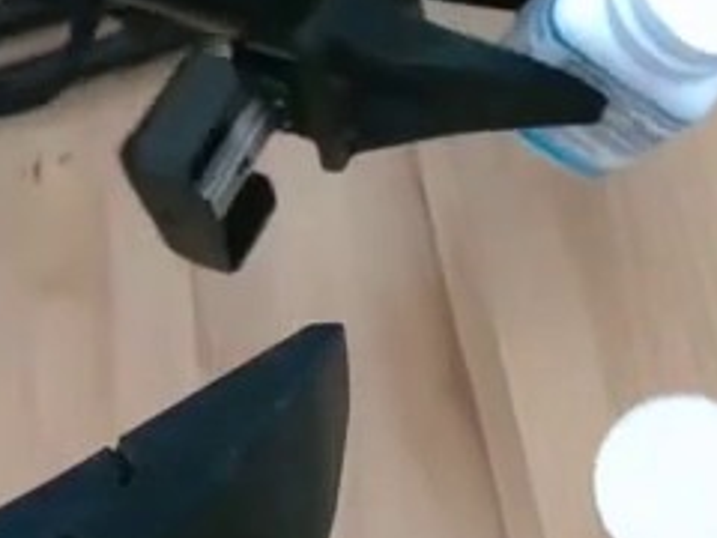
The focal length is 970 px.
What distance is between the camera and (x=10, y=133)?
0.640 metres

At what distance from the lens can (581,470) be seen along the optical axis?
12.22 inches

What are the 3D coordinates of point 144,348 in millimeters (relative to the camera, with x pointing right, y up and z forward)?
(-111, -41, 550)

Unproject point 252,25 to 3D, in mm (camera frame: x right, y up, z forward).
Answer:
(-26, 62, 250)

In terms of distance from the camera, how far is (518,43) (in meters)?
0.254

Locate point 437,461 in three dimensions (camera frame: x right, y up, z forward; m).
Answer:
(0.040, -0.093, 0.478)

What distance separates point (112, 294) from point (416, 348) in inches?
7.10

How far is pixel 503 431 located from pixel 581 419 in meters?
0.159

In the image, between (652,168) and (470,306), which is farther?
(470,306)

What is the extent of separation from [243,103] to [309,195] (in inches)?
12.36

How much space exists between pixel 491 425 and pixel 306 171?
0.186 metres

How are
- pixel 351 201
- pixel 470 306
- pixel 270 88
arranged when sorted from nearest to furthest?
1. pixel 270 88
2. pixel 470 306
3. pixel 351 201

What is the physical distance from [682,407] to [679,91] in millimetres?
82

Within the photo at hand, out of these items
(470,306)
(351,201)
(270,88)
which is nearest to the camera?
(270,88)

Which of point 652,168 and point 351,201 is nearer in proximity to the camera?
point 652,168

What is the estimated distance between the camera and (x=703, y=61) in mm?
224

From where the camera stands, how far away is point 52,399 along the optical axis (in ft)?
1.816

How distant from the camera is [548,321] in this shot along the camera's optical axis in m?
0.333

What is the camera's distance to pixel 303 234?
55.0cm

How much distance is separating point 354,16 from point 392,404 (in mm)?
285

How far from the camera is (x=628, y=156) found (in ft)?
0.884

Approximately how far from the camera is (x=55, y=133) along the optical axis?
630mm
